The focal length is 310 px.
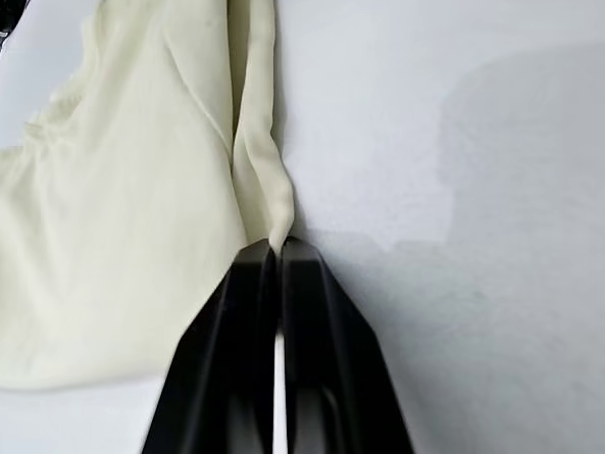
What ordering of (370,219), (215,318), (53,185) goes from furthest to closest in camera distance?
(53,185)
(370,219)
(215,318)

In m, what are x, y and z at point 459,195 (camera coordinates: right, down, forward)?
(0.038, -0.008, 0.076)

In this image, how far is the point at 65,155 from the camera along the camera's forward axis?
205 millimetres

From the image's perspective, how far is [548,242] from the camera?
0.215 ft

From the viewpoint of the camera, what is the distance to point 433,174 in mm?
80

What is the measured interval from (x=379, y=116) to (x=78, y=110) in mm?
218

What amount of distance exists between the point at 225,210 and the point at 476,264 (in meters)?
0.075

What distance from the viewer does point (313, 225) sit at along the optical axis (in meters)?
0.097

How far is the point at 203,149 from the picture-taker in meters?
0.114

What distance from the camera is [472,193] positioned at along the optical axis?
2.94 inches

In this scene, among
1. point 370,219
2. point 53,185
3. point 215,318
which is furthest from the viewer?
point 53,185

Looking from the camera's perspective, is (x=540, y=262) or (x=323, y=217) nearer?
(x=540, y=262)

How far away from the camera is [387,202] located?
0.086 meters

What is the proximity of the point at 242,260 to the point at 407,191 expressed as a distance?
1.86 inches

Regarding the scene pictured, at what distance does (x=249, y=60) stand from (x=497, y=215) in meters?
0.094

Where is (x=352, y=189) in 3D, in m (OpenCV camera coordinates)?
(0.015, -0.011, 0.092)

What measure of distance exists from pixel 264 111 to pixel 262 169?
2.2cm

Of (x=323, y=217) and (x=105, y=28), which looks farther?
(x=105, y=28)

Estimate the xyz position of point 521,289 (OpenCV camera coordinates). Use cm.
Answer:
(4.7, 1.3, 6.6)

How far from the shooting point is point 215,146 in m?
0.112

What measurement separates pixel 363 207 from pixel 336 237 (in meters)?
0.012

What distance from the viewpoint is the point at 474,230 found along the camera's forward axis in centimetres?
7.3
